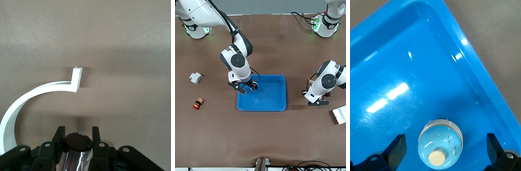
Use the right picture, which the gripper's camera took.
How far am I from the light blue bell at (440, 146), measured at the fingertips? My estimate: 19 millimeters.
